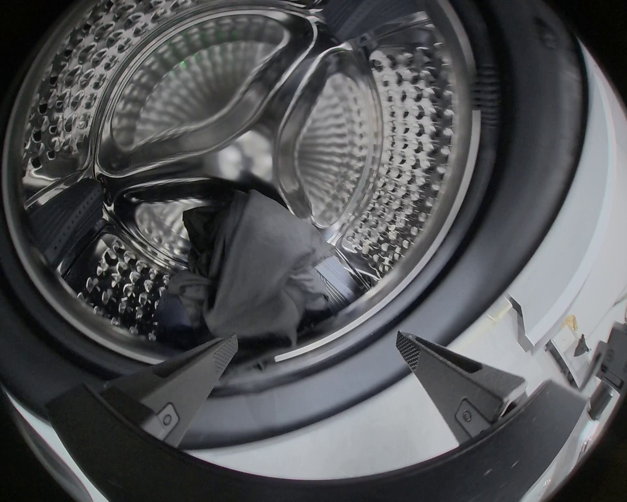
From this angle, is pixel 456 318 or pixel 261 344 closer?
pixel 456 318

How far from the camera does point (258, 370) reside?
13.6 cm

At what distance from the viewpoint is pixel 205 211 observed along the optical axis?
169 millimetres

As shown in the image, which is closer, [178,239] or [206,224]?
[206,224]

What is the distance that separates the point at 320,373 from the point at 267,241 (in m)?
0.136

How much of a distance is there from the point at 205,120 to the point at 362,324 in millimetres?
299

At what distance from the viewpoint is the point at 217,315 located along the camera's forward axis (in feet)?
0.408

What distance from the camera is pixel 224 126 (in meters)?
0.167

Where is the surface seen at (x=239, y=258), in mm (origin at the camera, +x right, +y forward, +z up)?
(-58, 130, -6)

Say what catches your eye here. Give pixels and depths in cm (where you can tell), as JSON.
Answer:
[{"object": "drum", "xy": [404, 151]}, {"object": "clothes", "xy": [254, 267], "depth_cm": 13.6}]

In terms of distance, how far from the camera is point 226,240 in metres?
0.137

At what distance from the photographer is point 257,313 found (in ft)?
0.489

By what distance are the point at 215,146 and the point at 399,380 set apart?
12.79 inches

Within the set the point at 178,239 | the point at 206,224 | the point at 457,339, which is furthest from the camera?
the point at 178,239

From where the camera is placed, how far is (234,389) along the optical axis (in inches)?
4.47

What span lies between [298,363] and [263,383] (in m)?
0.039

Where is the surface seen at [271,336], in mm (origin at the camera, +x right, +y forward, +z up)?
(-40, 155, -84)

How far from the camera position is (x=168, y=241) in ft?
0.786
